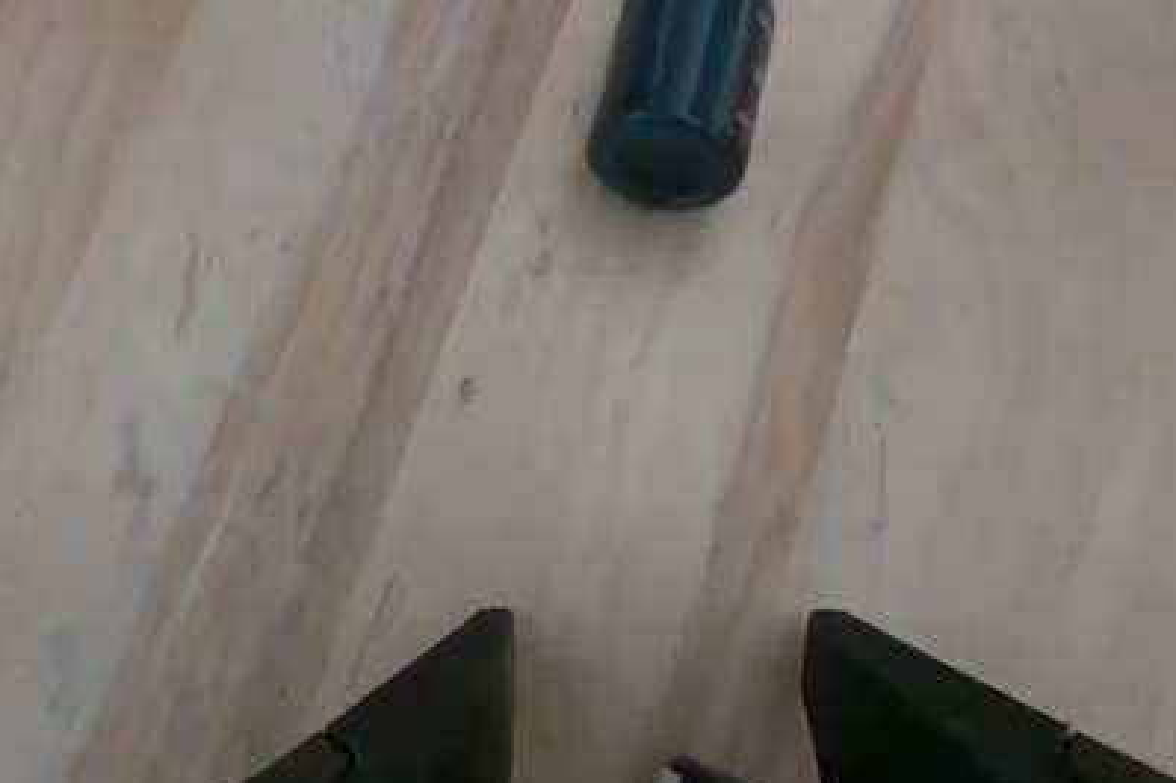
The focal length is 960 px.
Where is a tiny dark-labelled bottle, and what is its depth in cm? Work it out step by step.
Location: (672, 128)
Edges: (610, 59), (761, 87)
Span in the image = sqrt((761 - 610)**2 + (87 - 59)**2) = 154 px
Real span ~ 1.6 cm
Distance = focal length * real span / span in the image = 960 * 1.6 / 154 = 10.0 cm
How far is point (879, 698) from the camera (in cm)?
8.6
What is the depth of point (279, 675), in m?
0.098
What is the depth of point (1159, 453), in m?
0.105
